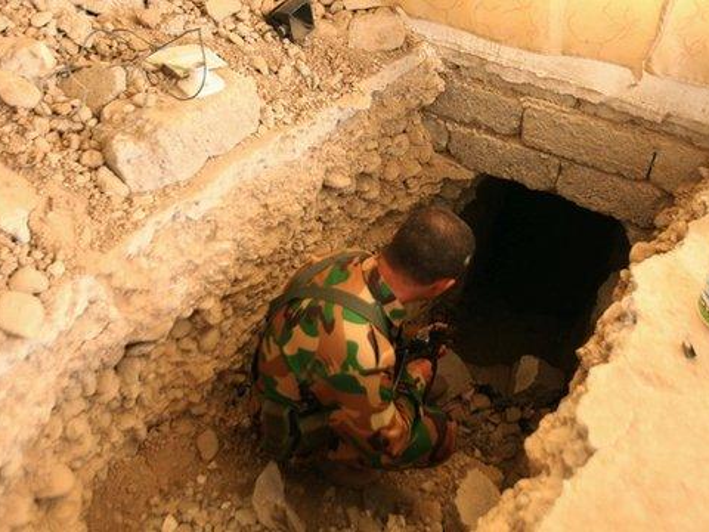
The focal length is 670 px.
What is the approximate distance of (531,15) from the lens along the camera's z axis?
9.32 feet

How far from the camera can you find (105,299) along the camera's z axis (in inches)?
86.5

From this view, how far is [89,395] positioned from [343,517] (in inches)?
47.3

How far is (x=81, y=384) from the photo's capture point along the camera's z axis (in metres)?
2.26

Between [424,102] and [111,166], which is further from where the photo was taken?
[424,102]

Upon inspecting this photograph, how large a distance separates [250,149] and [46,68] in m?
0.74

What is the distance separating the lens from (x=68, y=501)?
2294 millimetres

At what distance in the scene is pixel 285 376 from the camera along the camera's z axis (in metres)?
2.56

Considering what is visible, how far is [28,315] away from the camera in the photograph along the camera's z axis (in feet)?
6.43

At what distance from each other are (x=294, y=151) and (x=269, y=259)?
47cm

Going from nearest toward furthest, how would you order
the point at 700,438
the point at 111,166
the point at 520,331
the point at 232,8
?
the point at 700,438 → the point at 111,166 → the point at 232,8 → the point at 520,331

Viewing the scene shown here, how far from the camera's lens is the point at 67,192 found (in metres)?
2.20

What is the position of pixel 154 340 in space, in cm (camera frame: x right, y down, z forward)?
(-72, 27, 243)

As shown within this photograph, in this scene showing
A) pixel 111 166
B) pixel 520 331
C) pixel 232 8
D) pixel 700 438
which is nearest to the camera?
pixel 700 438

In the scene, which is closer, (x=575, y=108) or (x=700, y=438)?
(x=700, y=438)

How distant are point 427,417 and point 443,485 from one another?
433 millimetres

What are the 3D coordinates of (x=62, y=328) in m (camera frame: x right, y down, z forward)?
(-0.89, 0.19, 2.05)

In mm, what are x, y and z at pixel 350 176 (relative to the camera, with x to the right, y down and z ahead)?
(-16, -409, 3060)

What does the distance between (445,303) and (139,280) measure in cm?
231

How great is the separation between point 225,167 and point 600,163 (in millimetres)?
1760

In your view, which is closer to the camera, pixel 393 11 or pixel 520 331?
pixel 393 11

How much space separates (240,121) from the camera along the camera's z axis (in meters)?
2.49

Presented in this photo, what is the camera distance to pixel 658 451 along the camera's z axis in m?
1.68
